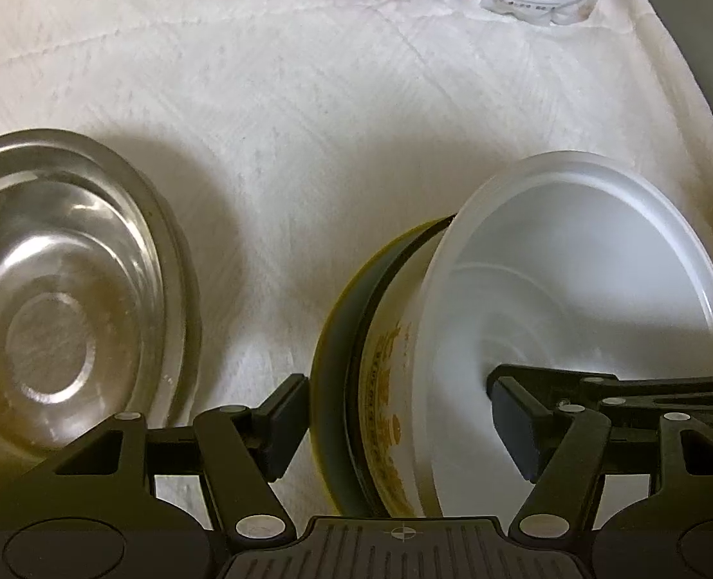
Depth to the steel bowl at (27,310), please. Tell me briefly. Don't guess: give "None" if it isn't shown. 8.1 inches or so.
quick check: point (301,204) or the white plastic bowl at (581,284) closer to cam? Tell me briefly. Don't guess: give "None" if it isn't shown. the white plastic bowl at (581,284)
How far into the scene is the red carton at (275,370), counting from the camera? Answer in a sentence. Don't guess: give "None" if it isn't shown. None
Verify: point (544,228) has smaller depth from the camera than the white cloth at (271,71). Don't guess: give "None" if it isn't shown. yes
